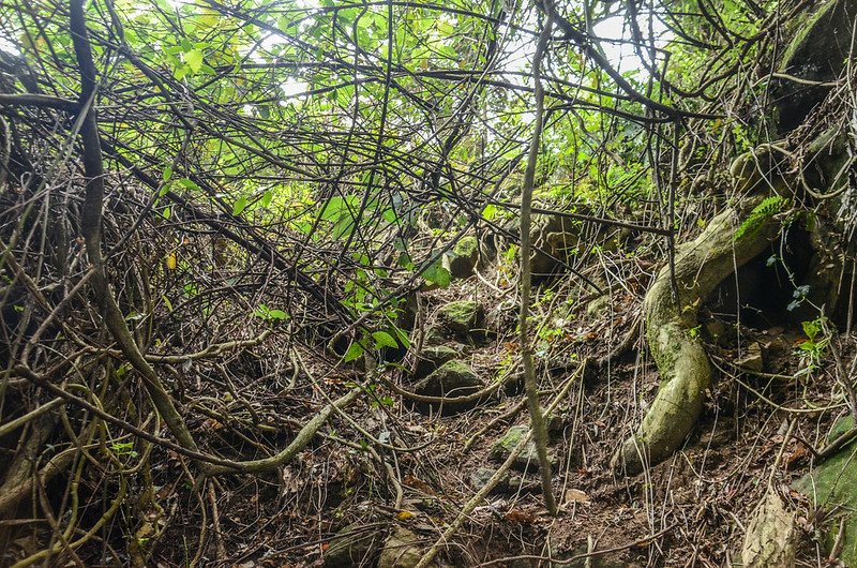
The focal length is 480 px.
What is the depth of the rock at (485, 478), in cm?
324.6
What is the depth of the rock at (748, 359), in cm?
294.9
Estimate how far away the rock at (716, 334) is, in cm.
319.7
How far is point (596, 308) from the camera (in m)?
4.016
